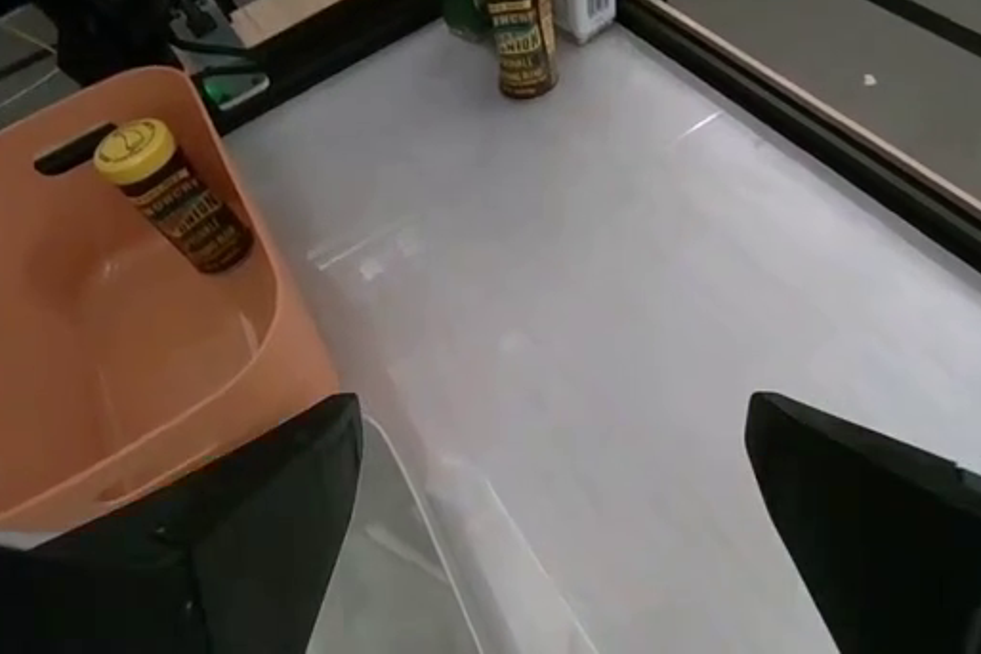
- need width of the yellow-lidded spice jar at column 142, row 164
- 4.3 centimetres.
- Roughly how long would you say the yellow-lidded spice jar at column 142, row 164 is?
- 11.5 centimetres.
- What's the camera's distance to the yellow-lidded spice jar at column 142, row 164?
- 37.6 centimetres.
